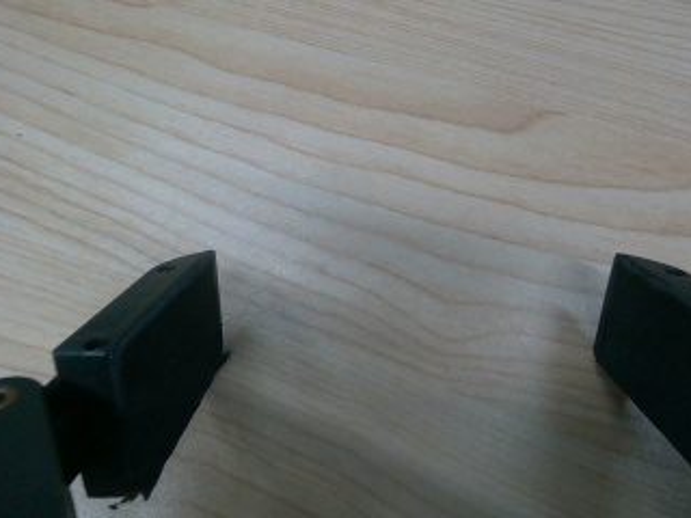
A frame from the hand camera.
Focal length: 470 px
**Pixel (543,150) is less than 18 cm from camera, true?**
Yes.

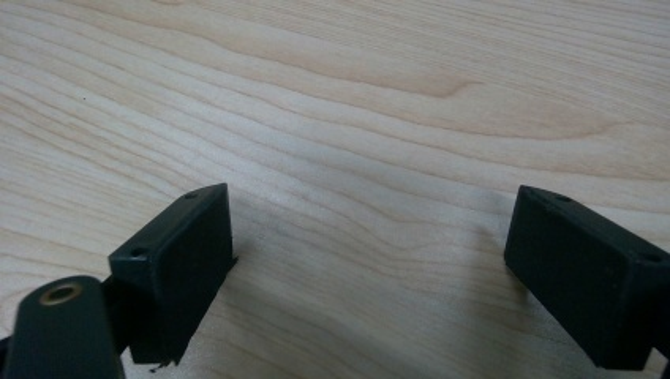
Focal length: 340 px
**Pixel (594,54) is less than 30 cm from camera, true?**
Yes.

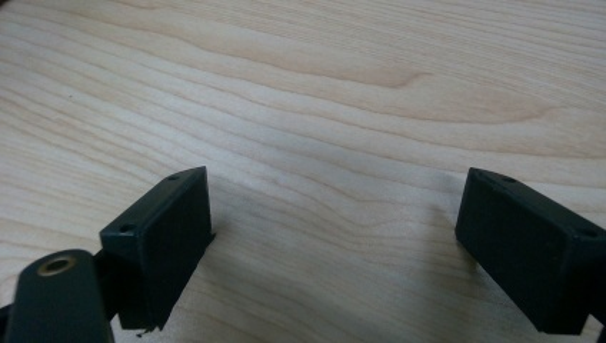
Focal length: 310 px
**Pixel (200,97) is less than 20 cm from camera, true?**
Yes.

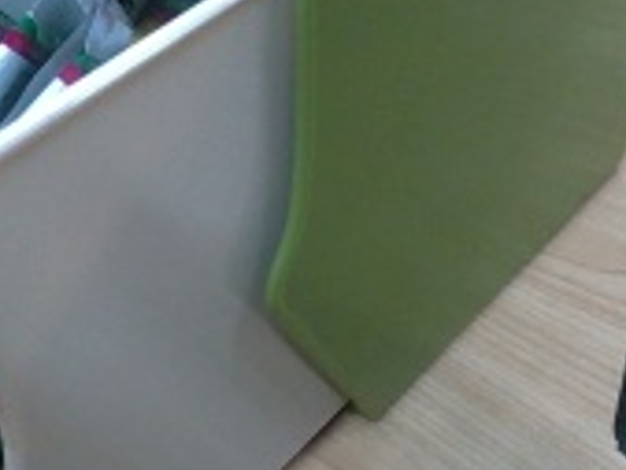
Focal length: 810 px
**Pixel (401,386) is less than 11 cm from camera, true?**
No.

